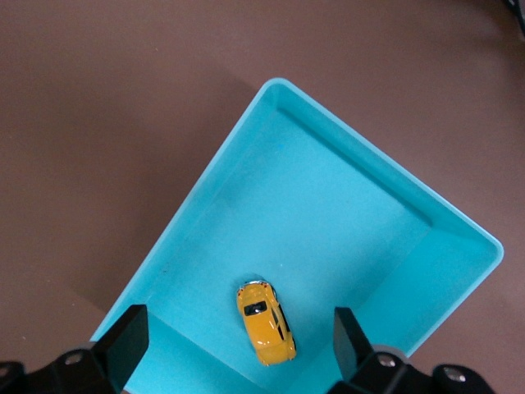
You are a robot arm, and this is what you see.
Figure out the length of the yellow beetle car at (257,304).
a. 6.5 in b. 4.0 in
b.
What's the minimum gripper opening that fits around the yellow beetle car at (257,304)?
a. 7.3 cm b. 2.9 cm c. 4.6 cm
c.
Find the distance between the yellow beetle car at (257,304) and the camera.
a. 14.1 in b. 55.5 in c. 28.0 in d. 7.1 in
a.
